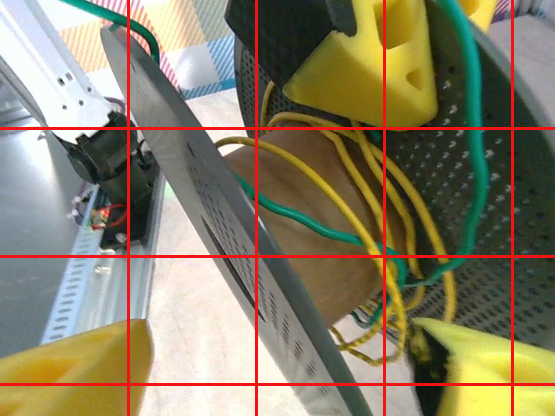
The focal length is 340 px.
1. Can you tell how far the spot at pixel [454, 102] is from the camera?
8.6 cm
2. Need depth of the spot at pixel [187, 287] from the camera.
41.2 cm
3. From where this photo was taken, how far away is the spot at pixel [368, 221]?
11.6 cm
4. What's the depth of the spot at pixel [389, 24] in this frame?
8.3 cm
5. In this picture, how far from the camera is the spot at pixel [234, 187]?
6.9 cm
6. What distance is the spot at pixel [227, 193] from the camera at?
6.9 cm
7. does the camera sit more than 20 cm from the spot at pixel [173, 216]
yep
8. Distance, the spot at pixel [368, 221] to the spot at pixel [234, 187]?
6.3 cm
